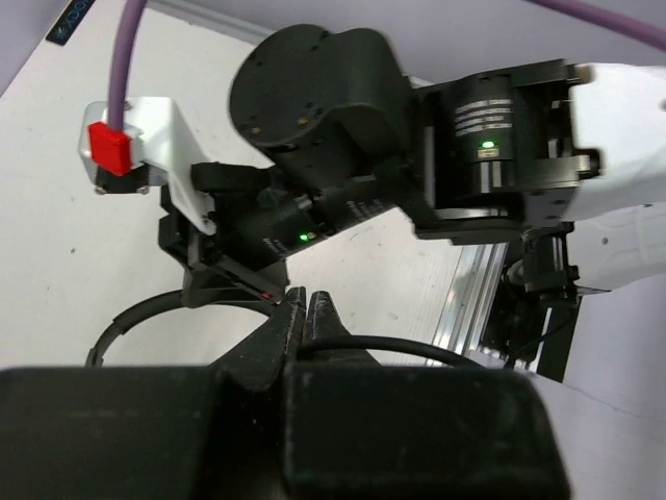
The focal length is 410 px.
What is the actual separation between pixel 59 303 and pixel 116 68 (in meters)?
0.456

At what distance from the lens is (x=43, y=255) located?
535 mm

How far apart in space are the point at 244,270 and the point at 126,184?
0.282 ft

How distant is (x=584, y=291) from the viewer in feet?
1.300

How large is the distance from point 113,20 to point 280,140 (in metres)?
0.645

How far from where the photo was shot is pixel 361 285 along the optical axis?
21.03 inches

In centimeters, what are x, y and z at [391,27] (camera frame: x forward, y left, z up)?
(57.9, -9.5, 32.3)

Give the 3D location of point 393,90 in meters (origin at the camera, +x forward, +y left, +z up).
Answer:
(0.172, -0.029, 0.069)

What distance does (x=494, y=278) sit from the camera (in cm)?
53.7

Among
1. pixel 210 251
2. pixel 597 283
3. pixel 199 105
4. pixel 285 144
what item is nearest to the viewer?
pixel 285 144

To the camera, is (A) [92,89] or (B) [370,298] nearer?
(B) [370,298]

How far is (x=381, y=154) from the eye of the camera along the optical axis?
184 mm

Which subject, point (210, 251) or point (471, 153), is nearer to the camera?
point (471, 153)

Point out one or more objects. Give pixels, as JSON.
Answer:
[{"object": "black cable", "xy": [416, 349]}]

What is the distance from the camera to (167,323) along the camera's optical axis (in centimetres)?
51.7

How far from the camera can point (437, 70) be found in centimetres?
61.7

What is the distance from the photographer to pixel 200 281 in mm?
300

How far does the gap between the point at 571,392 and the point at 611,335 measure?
95 millimetres
